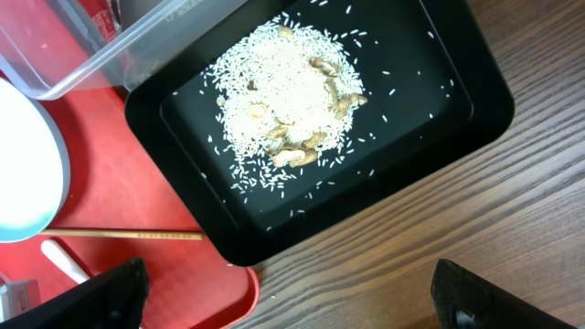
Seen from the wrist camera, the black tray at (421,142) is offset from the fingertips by 11.8 cm right.
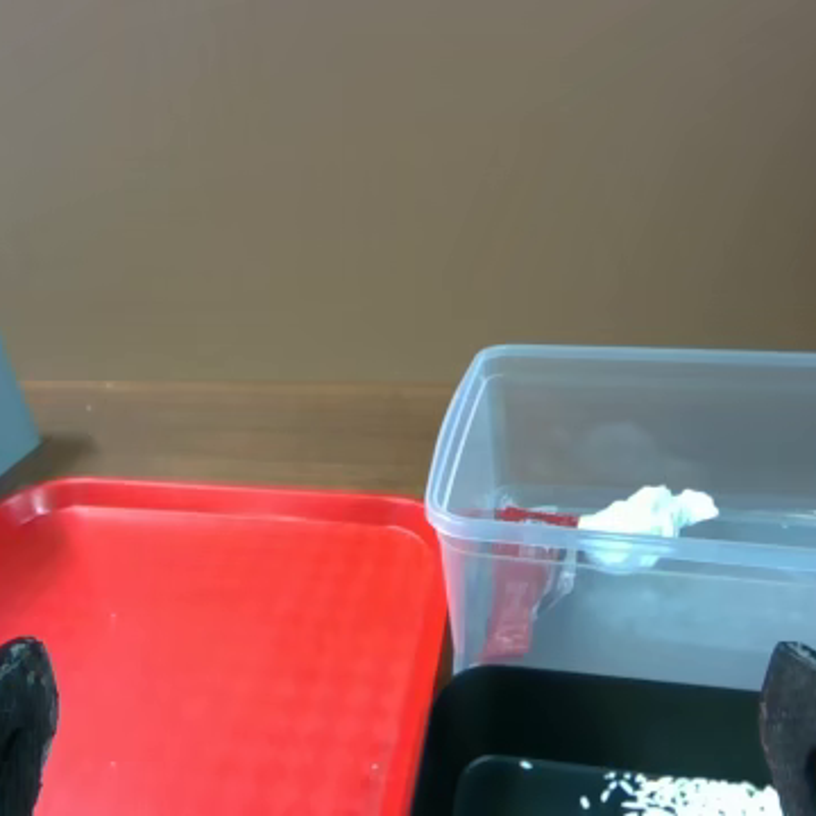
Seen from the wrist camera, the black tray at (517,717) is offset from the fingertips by 4.3 cm right.
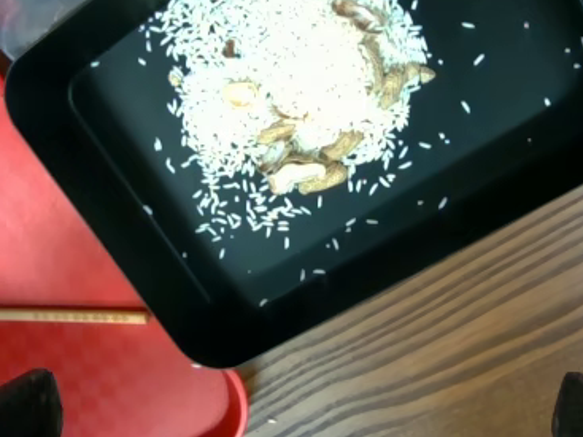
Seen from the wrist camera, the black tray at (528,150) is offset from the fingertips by 11.2 cm right.
